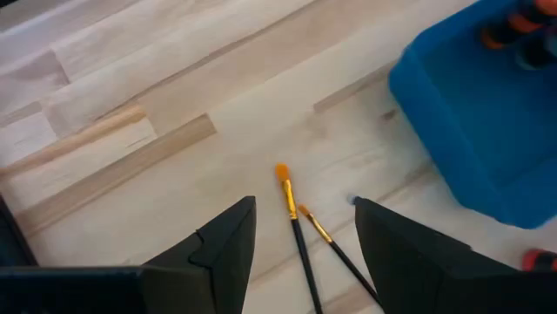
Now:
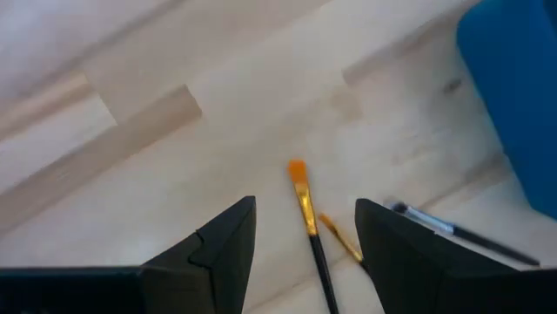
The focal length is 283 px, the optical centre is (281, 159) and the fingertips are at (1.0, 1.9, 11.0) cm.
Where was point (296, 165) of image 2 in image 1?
[281, 168]
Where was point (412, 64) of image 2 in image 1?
[360, 100]
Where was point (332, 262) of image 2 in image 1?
[310, 244]
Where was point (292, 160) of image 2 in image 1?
[278, 164]
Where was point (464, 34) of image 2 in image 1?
[393, 82]
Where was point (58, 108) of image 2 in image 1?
[120, 127]
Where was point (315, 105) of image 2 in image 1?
[294, 127]
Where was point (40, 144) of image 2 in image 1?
[103, 151]
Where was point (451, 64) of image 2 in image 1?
[387, 100]
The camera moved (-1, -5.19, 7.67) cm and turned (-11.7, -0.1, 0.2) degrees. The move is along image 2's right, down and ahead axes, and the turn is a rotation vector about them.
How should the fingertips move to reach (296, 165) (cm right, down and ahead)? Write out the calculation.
In image 1: (281, 168)
Lens distortion: small
With the camera's turn undone = (281, 168) rotated by (11.7, 0.1, -0.2) degrees = (281, 110)
Shift in y = 110 - 165 = -55 px
Pixels from centre = 110 - 159 = -49 px
Depth = (focal length * move down - pixels from centre * move ahead) / shift = (283 * (-5.19) - (-49) * 7.67) / (-55) = (-1468.77 - (-375.83)) / (-55) = -1092.94 / (-55) = 19.9 cm
Right of the camera = (x - centre x) * depth / focal length = (296 - 281) * 19.9 / 283 = 1.1 cm
Down from the camera = (y - centre y) * depth / focal length = (165 - 159) * 19.9 / 283 = 0.4 cm
From the fingertips = (right, down, depth) - fingertips = (1.1, 0.4, 19.9) - (1.0, 1.9, 11.0) = (0.1, -1.5, 8.9) cm
Between the fingers? no
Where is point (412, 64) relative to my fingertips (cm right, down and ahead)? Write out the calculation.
In image 1: (360, 100)
Lens distortion: small
With the camera's turn undone = (360, 100) rotated by (11.7, 0.1, -0.2) degrees = (366, 36)
Shift in x = 366 - 412 = -46 px
Pixels from centre = 366 - 281 = 85 px
Depth = (focal length * move right - pixels from centre * move ahead) / shift = (283 * (-1) - 85 * 7.67) / (-46) = (-283 - 651.95) / (-46) = -934.95 / (-46) = 20.3 cm
Right of the camera = (x - centre x) * depth / focal length = (412 - 281) * 20.3 / 283 = 9.4 cm
Down from the camera = (y - centre y) * depth / focal length = (64 - 159) * 20.3 / 283 = -6.8 cm
From the fingertips = (right, down, depth) - fingertips = (9.4, -6.8, 20.3) - (1.0, 1.9, 11.0) = (8.4, -8.7, 9.3) cm
Between the fingers? no
